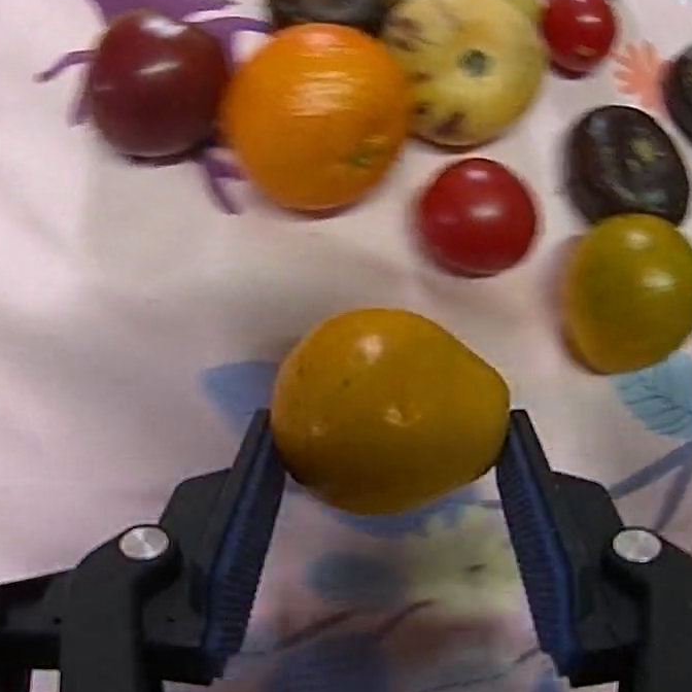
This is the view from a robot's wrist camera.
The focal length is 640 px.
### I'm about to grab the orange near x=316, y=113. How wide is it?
About 4.6 cm.

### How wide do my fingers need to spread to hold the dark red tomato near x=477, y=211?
About 3.0 cm, judging by the image.

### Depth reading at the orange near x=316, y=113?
14.0 cm, roughly.

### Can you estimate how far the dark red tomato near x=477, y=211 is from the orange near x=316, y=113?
It's about 4.7 cm.

